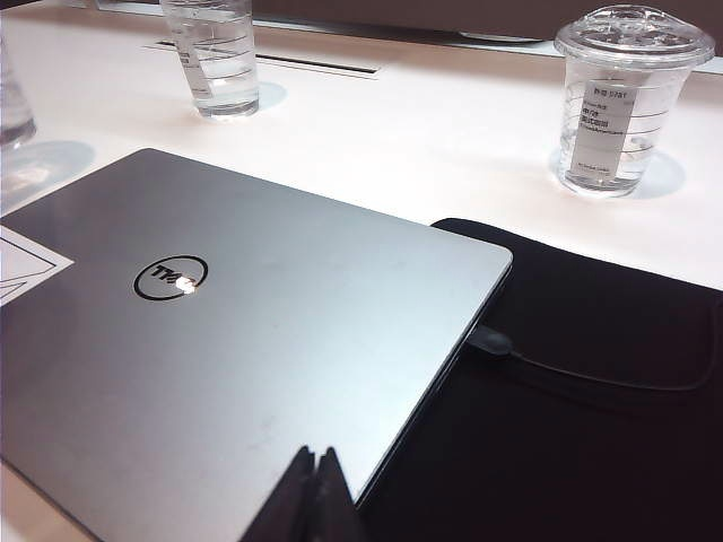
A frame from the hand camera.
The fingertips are 11.8cm off the table.
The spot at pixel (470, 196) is 0.0cm above the table.
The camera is 20.6cm above the table.
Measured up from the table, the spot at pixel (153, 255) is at 2.4cm.
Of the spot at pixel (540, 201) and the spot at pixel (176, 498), the spot at pixel (540, 201) is lower.
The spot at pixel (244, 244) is 2.4cm above the table.
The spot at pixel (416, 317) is 2.5cm above the table.
